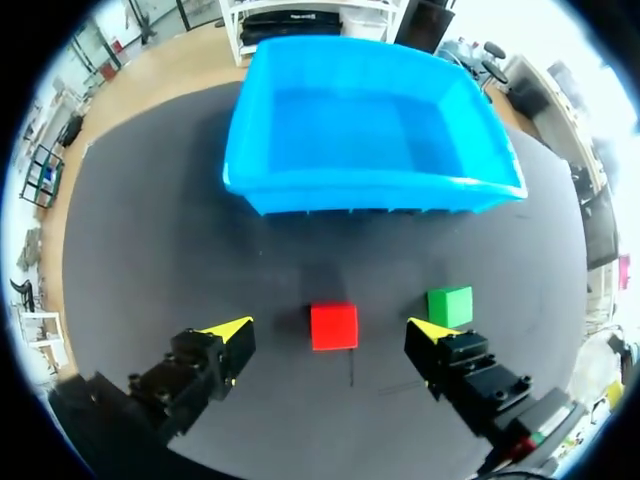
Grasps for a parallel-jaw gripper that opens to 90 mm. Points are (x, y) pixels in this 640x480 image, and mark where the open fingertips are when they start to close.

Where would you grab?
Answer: [[297, 324], [364, 320]]

